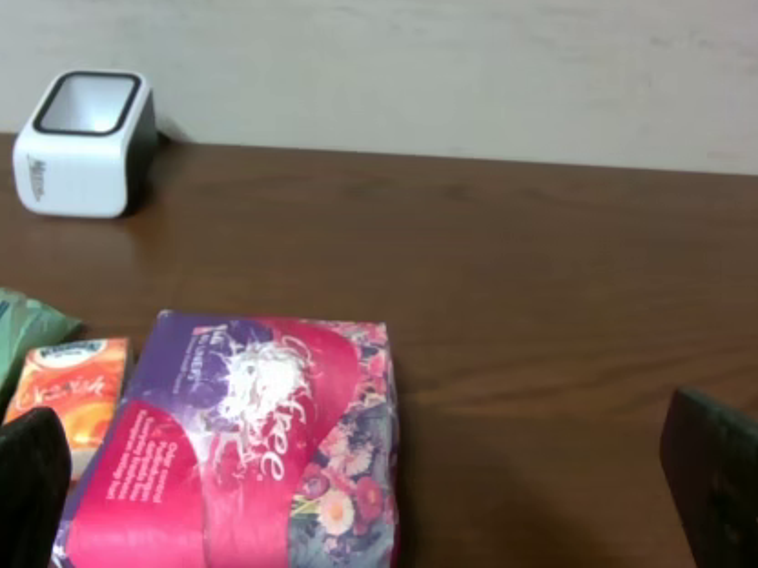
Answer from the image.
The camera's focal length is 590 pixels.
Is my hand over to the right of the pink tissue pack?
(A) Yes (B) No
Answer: A
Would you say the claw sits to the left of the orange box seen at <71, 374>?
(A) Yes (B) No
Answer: B
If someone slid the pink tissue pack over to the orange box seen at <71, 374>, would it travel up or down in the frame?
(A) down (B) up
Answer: B
